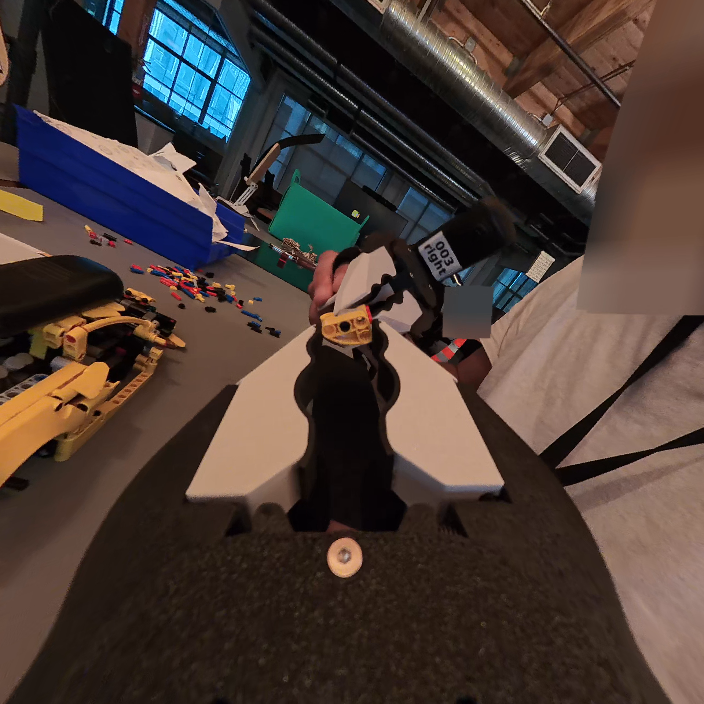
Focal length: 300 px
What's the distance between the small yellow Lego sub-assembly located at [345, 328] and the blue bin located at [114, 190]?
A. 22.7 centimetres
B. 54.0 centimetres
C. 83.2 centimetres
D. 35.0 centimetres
B. 54.0 centimetres
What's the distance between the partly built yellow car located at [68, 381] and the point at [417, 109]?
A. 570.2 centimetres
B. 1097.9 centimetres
A. 570.2 centimetres
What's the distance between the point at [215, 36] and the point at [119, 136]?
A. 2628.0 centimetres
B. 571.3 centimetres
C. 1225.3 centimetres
B. 571.3 centimetres
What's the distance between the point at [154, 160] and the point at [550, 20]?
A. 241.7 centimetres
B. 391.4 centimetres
B. 391.4 centimetres
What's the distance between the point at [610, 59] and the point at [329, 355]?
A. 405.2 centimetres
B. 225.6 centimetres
A. 405.2 centimetres
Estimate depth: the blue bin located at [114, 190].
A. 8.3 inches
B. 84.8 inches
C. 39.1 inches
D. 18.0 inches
D. 18.0 inches
